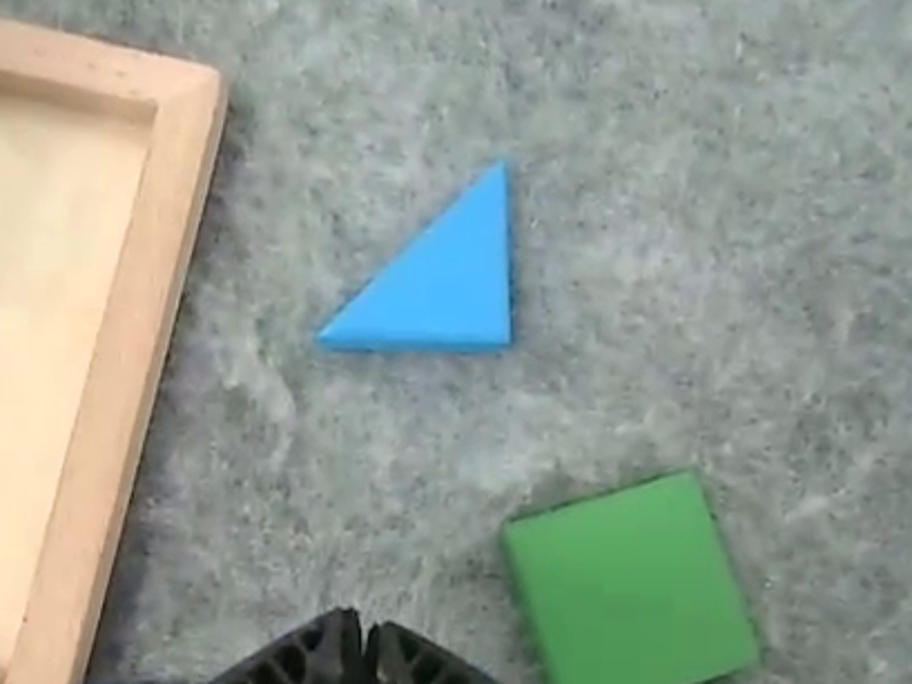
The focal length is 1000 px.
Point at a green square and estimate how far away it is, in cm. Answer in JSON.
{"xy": [632, 598], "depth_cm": 17.2}
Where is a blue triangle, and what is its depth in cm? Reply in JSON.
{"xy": [444, 295], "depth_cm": 17.7}
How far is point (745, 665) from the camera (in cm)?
17.1
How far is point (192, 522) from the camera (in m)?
0.175
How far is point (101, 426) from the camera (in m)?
0.172
